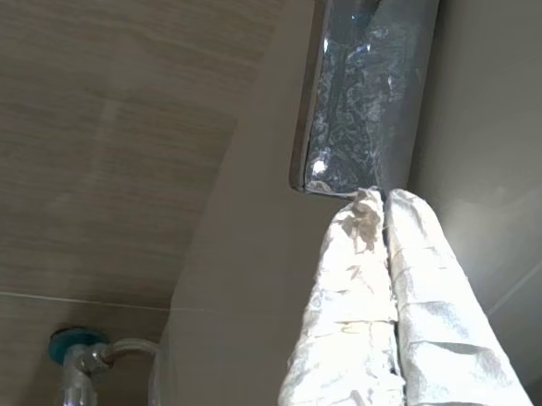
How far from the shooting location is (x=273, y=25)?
35.7cm

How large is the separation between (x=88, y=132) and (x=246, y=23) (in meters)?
0.12

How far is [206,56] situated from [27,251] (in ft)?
0.67

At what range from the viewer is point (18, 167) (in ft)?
1.30

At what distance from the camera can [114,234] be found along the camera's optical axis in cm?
45.8

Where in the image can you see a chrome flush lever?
[369, 57]

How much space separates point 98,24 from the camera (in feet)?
1.12

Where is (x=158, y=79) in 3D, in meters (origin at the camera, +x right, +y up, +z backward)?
(-0.065, 0.073, -0.371)

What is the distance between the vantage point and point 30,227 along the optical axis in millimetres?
438

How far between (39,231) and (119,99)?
12.8cm

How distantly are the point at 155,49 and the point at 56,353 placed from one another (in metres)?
0.32

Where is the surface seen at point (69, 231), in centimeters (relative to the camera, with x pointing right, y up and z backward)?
(-14.4, -2.2, -44.6)

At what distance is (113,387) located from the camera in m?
0.61

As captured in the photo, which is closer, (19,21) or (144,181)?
(19,21)

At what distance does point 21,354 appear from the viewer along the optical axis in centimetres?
54.4

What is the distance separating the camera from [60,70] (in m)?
0.36

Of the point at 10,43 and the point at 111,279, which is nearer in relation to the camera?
the point at 10,43
